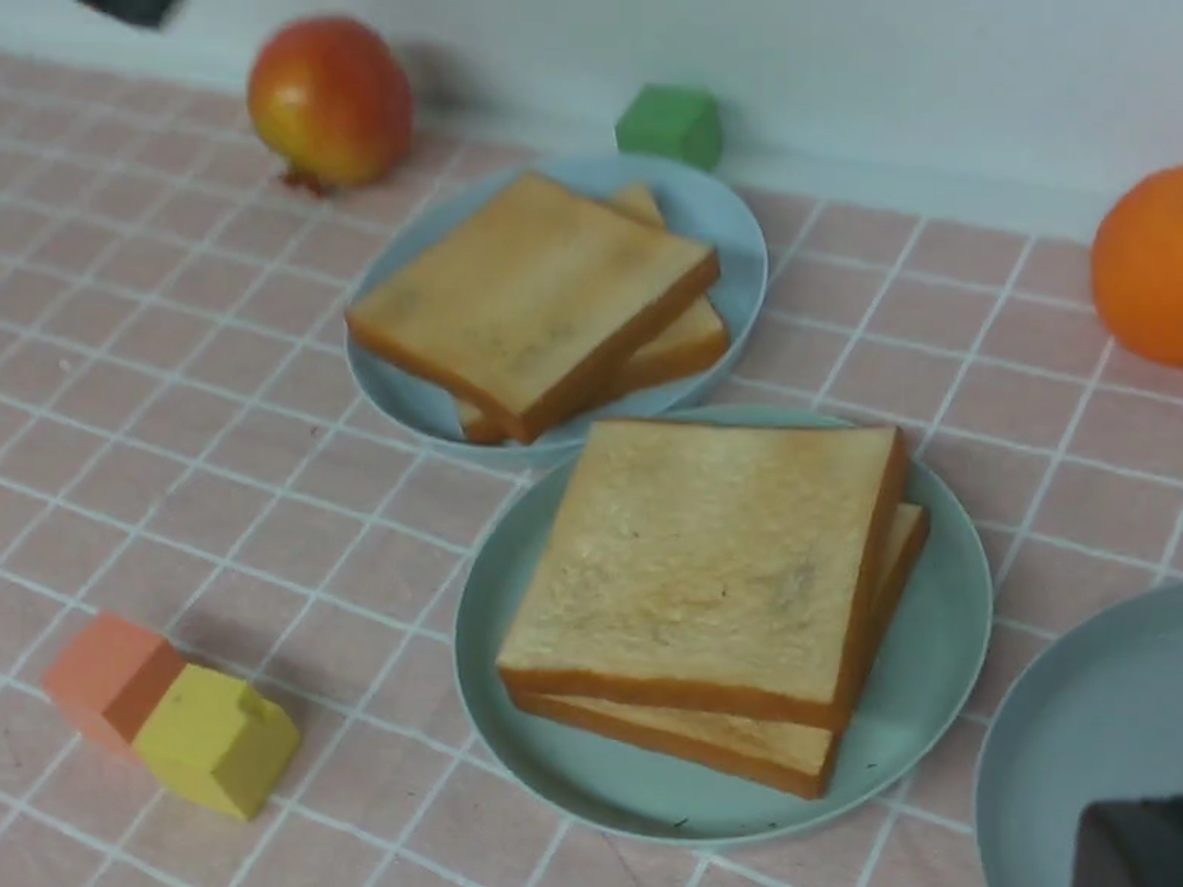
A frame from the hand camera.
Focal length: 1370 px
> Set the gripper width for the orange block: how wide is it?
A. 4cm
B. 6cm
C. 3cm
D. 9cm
A
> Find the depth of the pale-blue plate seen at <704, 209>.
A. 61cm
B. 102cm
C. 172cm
A
